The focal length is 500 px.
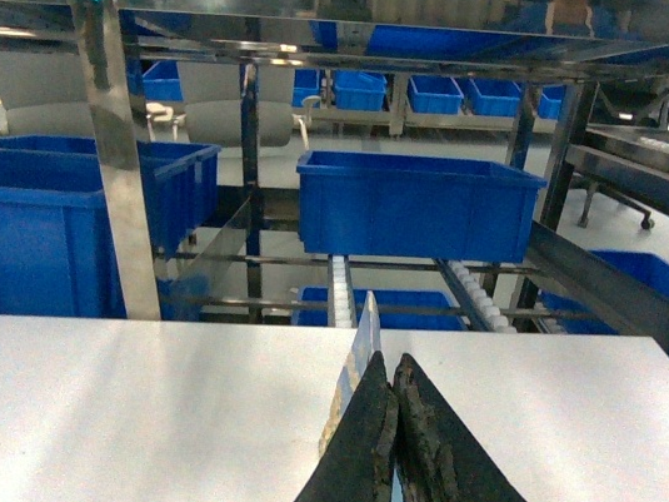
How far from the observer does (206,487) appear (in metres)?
0.371

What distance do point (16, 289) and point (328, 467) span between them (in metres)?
0.654

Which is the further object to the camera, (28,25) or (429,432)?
(28,25)

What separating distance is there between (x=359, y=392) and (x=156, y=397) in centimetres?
41.3

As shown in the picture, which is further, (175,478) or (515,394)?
(515,394)

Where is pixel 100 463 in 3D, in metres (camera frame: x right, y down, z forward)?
(-0.180, 0.164, 0.387)

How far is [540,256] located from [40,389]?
911 millimetres

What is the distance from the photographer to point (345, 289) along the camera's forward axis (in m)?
0.796

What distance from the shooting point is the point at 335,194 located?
3.041ft

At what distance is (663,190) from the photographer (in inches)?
31.93

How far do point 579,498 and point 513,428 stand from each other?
7.2 centimetres

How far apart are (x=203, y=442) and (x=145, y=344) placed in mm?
143

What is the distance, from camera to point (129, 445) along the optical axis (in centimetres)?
40.3

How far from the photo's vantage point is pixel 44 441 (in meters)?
0.404

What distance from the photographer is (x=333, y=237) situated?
3.142 ft

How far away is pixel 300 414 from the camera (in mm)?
435

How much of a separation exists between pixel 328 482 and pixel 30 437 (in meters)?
0.437

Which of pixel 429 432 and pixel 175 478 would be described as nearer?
pixel 429 432

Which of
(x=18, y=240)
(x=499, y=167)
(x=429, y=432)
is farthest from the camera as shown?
(x=499, y=167)

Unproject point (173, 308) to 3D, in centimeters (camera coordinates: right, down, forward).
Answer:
(-19.9, 7.1, 62.4)

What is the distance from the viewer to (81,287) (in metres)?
0.600

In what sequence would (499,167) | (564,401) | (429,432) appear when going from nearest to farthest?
(429,432) → (564,401) → (499,167)

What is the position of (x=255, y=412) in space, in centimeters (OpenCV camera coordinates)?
(-6.8, 14.1, 43.7)
